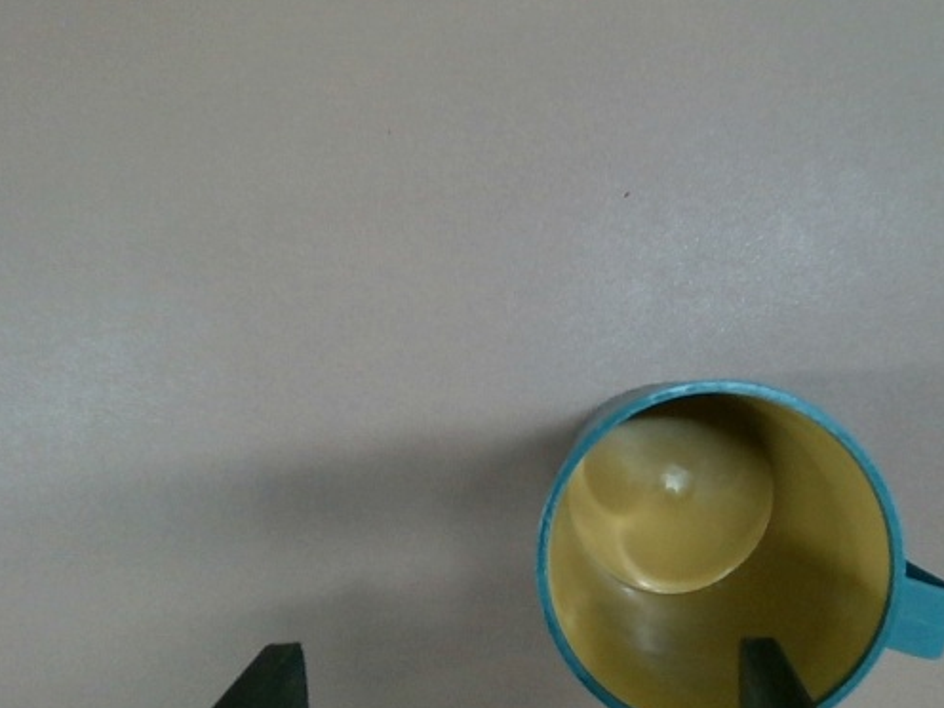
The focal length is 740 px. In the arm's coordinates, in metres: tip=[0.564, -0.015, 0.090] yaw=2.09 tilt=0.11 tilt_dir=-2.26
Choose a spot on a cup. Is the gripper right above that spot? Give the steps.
Cup: pixel (682, 497)
Going straight down, the gripper lands at: (549, 551)
Error right in the image ≈ 0.047 m
Error up in the image ≈ 0.019 m
Image right, in the arm's axes = (cos(yaw), sin(yaw)) = (cos(2.09), sin(2.09)) = (-0.496, 0.868)
Image up, in the arm's axes = (-sin(yaw), cos(yaw)) = (-0.868, -0.496)
Move = error right × image right + error up × image up = 0.047 × (-0.496, 0.868) + 0.019 × (-0.868, -0.496) = (-0.040, 0.031) m
New position = tip + move = (0.564, -0.015) + (-0.040, 0.031) = (0.524, 0.016) m
Length of the move = √((-0.040)² + 0.031²) = 0.051 m
Lined up (within 0.02 m)? 0.051 ≥ 0.02, so no
